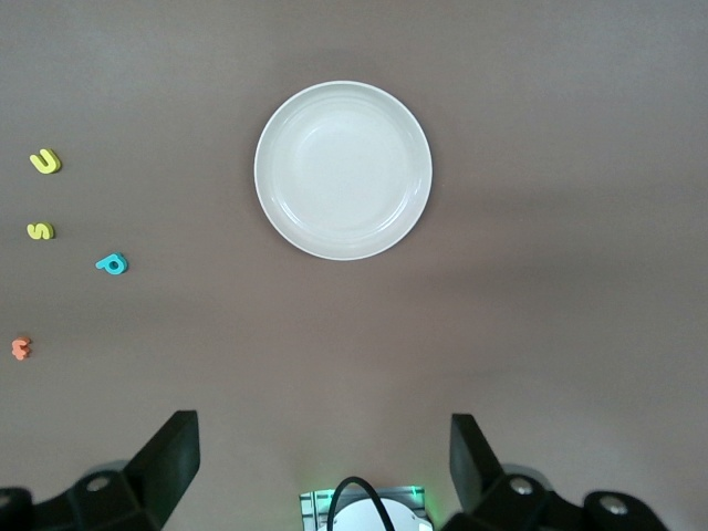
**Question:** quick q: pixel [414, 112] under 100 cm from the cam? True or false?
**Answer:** true

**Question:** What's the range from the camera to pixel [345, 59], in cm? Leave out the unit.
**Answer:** 46.0

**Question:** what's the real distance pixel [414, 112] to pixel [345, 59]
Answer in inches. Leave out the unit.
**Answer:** 3.7

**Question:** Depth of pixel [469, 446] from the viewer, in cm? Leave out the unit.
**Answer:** 12.4

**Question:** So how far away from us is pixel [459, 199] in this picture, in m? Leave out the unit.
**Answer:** 0.517

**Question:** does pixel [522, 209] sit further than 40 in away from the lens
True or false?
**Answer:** false

